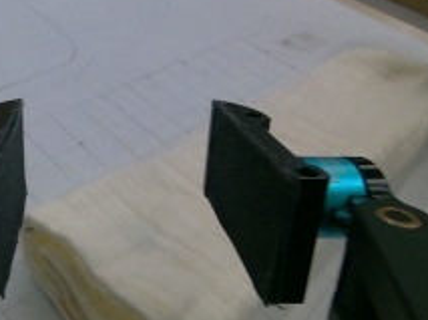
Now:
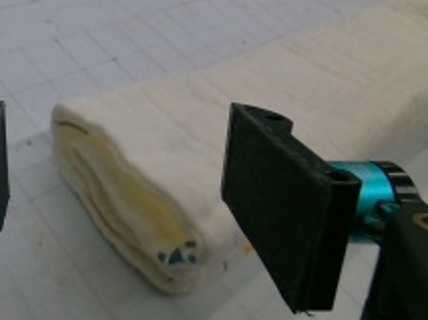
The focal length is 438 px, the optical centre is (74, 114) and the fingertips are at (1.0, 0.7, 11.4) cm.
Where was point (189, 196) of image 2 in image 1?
[158, 309]
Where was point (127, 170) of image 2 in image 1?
[95, 284]
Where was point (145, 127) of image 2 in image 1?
[112, 229]
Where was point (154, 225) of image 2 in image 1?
out of view
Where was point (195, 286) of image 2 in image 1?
out of view
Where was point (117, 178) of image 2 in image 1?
[87, 288]
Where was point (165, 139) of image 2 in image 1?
[133, 240]
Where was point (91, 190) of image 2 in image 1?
[64, 296]
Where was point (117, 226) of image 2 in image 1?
out of view
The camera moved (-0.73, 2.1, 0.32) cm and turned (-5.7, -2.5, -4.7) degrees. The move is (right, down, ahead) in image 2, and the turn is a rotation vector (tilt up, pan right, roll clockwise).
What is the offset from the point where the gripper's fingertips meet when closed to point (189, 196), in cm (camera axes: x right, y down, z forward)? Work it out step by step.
Match in image 1: (158, 309)
Lens distortion: small
Corrected for the turn = (158, 309) rotated by (5.7, 2.5, 4.7) degrees = (160, 267)
Parallax in y = 267 − 196 = 71 px
Pixels from centre = 267 − 114 = 153 px
Depth = (focal length × move down − pixels from centre × move ahead) / parallax = (438 × 2.1 − 153 × 0.32) / 71 = (919.8 − 48.96) / 71 = 870.84 / 71 = 12.3 cm
Right of the camera = (x − centre x) × depth / focal length = (189 − 74) × 12.3 / 438 = 3.2 cm
Down from the camera = (y − centre y) × depth / focal length = (196 − 114) × 12.3 / 438 = 2.3 cm
Offset = (right, down, depth) − fingertips = (3.2, 2.3, 12.3) − (1.0, 0.7, 11.4) = (2.2, 1.6, 0.9) cm
Between the fingers? maybe
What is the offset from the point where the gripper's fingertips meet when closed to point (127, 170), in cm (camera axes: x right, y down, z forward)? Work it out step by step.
Match in image 1: (95, 284)
Lens distortion: small
Corrected for the turn = (95, 284) rotated by (5.7, 2.5, 4.7) degrees = (101, 238)
Parallax in y = 238 − 170 = 68 px
Pixels from centre = 238 − 114 = 124 px
Depth = (focal length × move down − pixels from centre × move ahead) / parallax = (438 × 2.1 − 124 × 0.32) / 68 = (919.8 − 39.68) / 68 = 880.12 / 68 = 12.9 cm
Right of the camera = (x − centre x) × depth / focal length = (127 − 74) × 12.9 / 438 = 1.6 cm
Down from the camera = (y − centre y) × depth / focal length = (170 − 114) × 12.9 / 438 = 1.6 cm
Offset = (right, down, depth) − fingertips = (1.6, 1.6, 12.9) − (1.0, 0.7, 11.4) = (0.6, 0.9, 1.5) cm
Between the fingers? maybe
